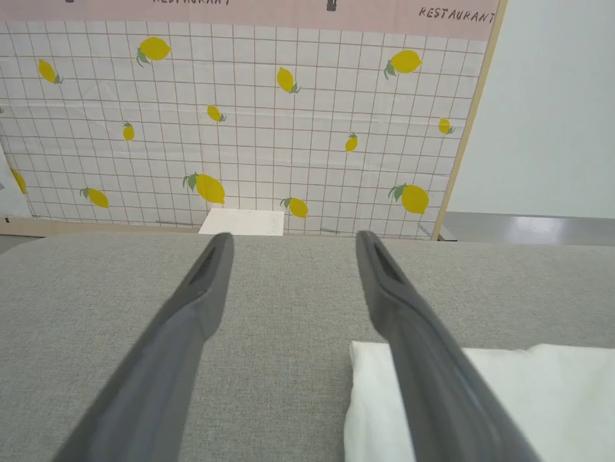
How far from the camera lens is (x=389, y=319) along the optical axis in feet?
0.34

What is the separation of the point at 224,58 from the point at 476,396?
83.2cm

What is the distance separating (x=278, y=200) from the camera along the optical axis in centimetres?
93.4

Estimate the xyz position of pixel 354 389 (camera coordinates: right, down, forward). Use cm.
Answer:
(3.4, 11.5, 23.4)

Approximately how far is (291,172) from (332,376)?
70.5 cm

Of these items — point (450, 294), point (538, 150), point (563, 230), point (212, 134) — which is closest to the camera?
point (450, 294)

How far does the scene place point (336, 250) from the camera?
0.40 m

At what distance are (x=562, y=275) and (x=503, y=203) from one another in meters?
0.89

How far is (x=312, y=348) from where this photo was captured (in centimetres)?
26.4

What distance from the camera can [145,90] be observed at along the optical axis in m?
0.75

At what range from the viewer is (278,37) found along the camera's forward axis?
71.3 cm

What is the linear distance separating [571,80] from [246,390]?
124.7 cm

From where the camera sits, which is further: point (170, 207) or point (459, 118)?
point (170, 207)

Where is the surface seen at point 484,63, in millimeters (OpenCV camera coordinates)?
(427, -404, 768)

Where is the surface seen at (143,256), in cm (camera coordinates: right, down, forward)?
(-19.7, 3.1, 36.5)

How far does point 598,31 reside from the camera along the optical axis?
0.89 meters

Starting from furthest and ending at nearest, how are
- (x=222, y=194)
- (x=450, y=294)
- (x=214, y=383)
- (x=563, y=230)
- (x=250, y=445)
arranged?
(x=563, y=230)
(x=222, y=194)
(x=450, y=294)
(x=214, y=383)
(x=250, y=445)

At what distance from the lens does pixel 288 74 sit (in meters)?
0.76

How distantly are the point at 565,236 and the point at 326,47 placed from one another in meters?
1.13

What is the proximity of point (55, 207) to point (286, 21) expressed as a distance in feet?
2.88

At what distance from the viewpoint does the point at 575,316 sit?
32.2 cm

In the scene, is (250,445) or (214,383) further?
(214,383)

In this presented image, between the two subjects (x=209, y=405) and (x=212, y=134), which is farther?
(x=212, y=134)
